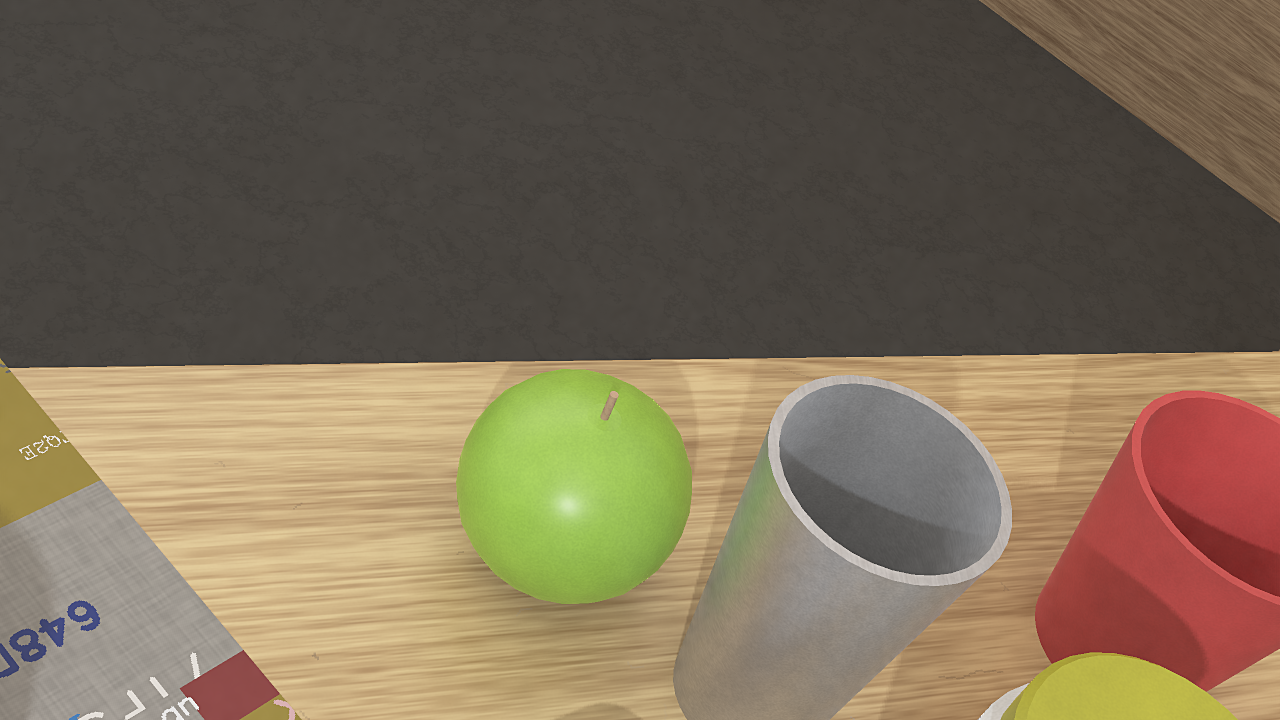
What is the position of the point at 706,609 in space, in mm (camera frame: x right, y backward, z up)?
(19, -422, -70)

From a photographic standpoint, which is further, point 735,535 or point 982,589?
point 982,589

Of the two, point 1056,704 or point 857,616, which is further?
point 857,616

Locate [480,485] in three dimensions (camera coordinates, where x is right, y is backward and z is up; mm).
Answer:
(-45, -427, -36)

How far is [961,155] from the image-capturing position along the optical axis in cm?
242.6

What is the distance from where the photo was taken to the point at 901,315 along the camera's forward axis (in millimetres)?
2108

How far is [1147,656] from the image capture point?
1.533 feet

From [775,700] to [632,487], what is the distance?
71 mm

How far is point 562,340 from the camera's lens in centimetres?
187.7

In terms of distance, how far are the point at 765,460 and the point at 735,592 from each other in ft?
0.144

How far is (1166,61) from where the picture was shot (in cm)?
259.9

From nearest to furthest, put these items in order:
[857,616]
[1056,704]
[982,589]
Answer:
[1056,704] < [857,616] < [982,589]

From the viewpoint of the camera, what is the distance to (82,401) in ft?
1.503

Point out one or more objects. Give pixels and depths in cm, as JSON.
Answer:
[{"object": "cup", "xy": [1154, 568], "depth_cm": 44.6}]

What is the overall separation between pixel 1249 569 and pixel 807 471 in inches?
7.05

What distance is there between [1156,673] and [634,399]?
16.2 centimetres

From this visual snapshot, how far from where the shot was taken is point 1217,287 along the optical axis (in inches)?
94.08

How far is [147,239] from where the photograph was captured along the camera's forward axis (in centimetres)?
178.5
